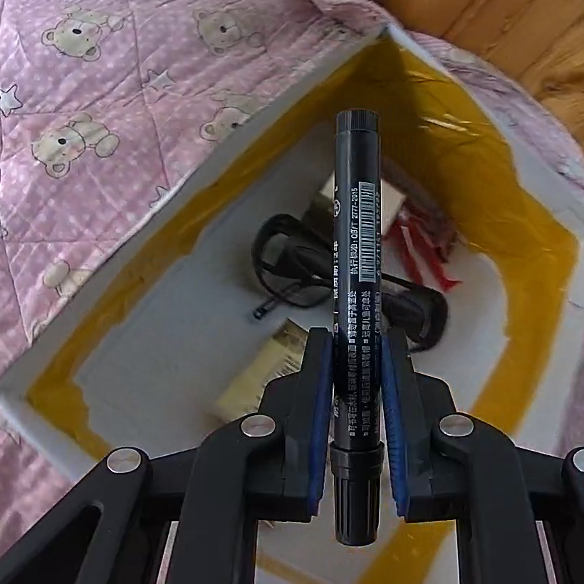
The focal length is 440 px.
The black marker is how far from the camera? Round it.
5 in.
